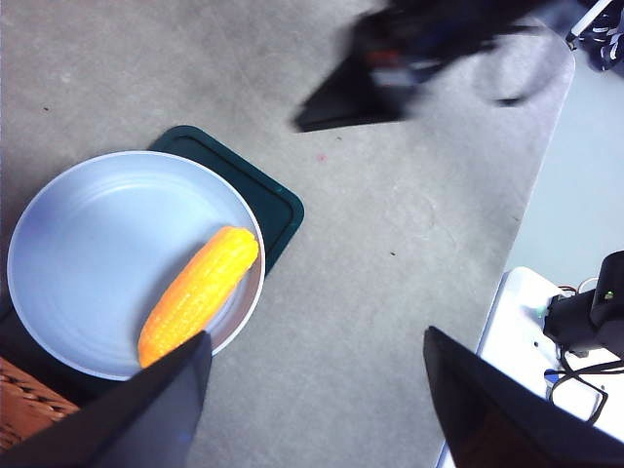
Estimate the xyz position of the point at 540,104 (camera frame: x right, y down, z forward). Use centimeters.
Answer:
(32.7, -19.2, 65.9)

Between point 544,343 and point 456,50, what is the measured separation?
380mm

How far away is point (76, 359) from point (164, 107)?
26.5 centimetres

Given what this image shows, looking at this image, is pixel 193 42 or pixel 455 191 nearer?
pixel 193 42

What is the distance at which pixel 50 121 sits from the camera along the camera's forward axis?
42.9 cm

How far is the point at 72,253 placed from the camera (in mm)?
386

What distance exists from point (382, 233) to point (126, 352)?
0.922ft

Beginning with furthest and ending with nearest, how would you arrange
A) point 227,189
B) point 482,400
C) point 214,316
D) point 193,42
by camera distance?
point 193,42 → point 227,189 → point 214,316 → point 482,400

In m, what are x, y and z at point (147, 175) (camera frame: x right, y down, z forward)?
(-0.163, -0.057, 0.423)

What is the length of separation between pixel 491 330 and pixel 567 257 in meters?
1.33

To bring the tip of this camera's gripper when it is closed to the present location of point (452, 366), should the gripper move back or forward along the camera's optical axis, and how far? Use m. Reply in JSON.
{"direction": "back", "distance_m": 0.025}

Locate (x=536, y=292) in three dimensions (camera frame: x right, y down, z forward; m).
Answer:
(0.256, 0.069, 0.526)

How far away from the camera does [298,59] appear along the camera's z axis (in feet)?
1.80

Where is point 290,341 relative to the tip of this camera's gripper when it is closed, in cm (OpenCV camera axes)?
(-2.9, 7.2, 29.6)

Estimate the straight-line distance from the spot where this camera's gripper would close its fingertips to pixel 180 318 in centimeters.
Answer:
26.0

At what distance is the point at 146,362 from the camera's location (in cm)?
35.2

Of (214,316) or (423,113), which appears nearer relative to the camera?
(214,316)

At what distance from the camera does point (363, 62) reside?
0.26 meters

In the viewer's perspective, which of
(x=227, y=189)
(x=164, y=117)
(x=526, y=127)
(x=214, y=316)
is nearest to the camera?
(x=214, y=316)

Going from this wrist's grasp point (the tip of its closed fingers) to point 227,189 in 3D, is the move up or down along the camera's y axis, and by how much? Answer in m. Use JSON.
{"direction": "up", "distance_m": 0.073}

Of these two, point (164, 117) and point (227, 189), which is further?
point (164, 117)

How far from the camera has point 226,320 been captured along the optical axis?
0.39 m

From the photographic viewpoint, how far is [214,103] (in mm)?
491

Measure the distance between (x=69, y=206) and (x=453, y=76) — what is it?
0.51 m

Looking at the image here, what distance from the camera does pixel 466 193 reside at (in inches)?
21.81

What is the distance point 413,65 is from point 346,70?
4.0 cm

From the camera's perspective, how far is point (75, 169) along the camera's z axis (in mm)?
385
